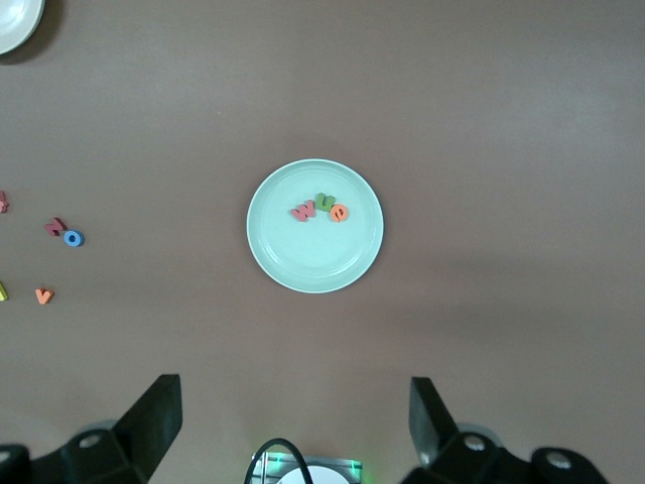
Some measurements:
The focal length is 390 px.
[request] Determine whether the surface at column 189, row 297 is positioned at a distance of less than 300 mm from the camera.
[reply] No.
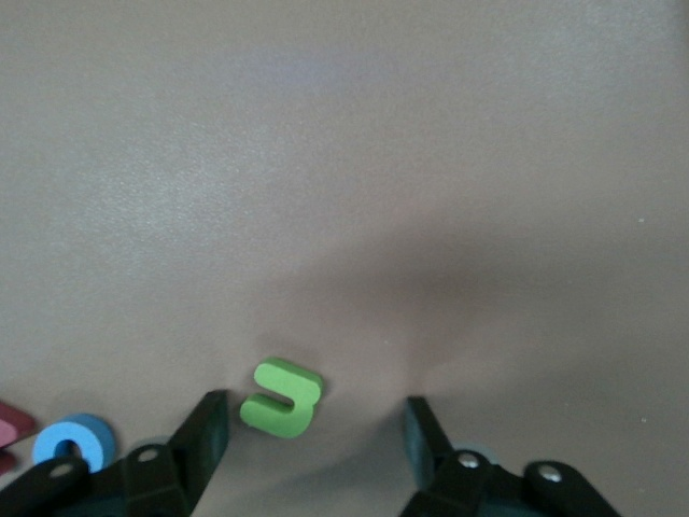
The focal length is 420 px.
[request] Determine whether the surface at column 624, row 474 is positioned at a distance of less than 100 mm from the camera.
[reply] No.
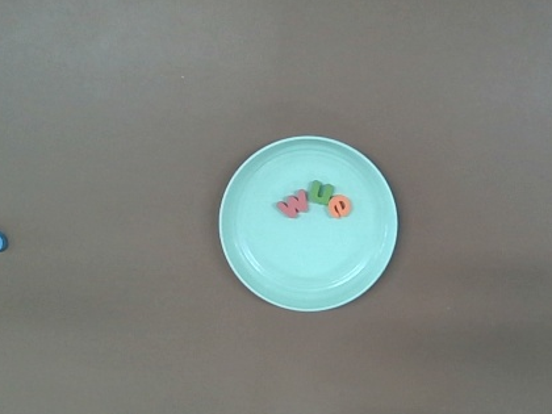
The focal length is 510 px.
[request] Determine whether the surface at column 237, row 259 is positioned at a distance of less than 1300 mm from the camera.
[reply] Yes.
